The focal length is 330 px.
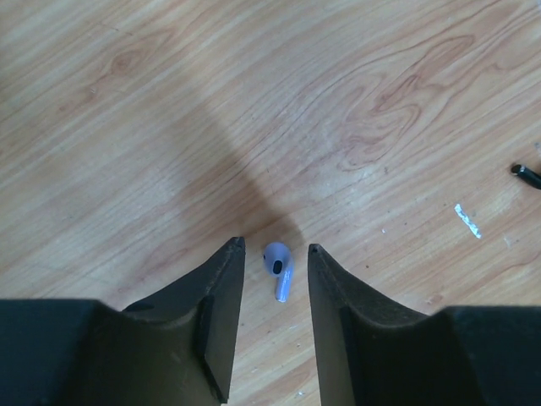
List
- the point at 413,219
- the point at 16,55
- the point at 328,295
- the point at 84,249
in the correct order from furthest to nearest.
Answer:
the point at 413,219 > the point at 84,249 > the point at 16,55 > the point at 328,295

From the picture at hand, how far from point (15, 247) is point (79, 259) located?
26 mm

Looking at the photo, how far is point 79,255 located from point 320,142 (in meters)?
0.119

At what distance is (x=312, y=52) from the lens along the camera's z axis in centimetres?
13.7

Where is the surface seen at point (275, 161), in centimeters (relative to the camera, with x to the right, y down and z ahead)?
(0.0, -2.0, 14.8)

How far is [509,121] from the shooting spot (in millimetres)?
161

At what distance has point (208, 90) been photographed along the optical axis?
0.134m

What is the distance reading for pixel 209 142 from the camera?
14.0 centimetres

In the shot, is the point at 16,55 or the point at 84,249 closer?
the point at 16,55

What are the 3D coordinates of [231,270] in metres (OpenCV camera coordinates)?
(-0.014, 0.021, 0.107)

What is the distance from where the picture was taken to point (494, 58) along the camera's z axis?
0.493ft

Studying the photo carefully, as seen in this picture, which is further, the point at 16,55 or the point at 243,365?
the point at 243,365

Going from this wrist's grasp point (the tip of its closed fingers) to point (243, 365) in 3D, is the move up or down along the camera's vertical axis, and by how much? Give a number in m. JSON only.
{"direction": "down", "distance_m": 0.067}

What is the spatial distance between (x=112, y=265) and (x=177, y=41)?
0.100 metres

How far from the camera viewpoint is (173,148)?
139 millimetres

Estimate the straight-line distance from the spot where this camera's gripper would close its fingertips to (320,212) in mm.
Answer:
28

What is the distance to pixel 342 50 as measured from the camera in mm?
138

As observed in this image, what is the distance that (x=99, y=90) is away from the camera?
5.03 inches

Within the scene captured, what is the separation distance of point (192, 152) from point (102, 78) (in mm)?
44

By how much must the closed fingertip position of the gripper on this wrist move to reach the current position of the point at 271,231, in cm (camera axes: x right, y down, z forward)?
(-0.1, -0.7, 0.8)

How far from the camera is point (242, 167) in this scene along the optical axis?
0.478 feet

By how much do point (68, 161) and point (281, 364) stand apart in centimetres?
14.5

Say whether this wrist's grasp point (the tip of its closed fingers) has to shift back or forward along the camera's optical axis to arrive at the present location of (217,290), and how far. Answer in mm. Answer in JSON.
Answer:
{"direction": "back", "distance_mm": 62}

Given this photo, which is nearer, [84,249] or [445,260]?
[84,249]

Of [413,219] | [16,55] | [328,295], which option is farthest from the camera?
[413,219]

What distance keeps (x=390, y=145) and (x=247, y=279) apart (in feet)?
0.307

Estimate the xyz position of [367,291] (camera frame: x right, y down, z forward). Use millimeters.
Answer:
(25, 23, 90)
